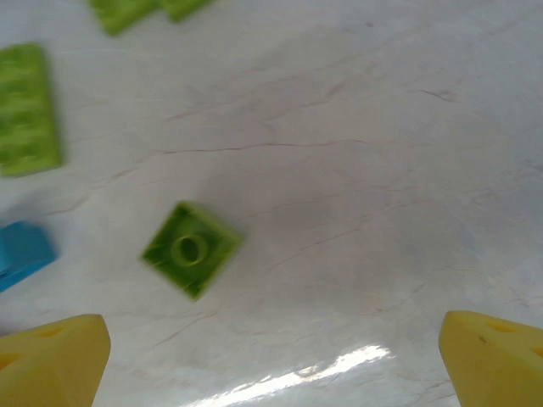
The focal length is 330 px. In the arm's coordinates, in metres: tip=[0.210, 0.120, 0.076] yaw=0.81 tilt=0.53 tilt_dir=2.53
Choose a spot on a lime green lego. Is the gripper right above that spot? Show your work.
Lime green lego: pixel (29, 142)
Spot straight below the gripper: (284, 286)
Offset right in the image: about -0.124 m
Offset up in the image: about 0.071 m
Image right, in the arm's axes = (cos(yaw), sin(yaw)) = (cos(0.81), sin(0.81)) = (0.689, 0.724)
Image up, in the arm's axes = (-sin(yaw), cos(yaw)) = (-0.724, 0.689)
Move = offset right * image right + offset up * image up = -0.124 * (0.689, 0.724) + 0.071 * (-0.724, 0.689) = (-0.137, -0.041) m
Goal = tip + move = (0.210, 0.120) + (-0.137, -0.041) = (0.073, 0.079) m
Distance to move = sqrt((-0.137)^2 + (-0.041)^2) = 0.143 m
Lined up (within 0.02 m)? 0.143 >= 0.02, so no
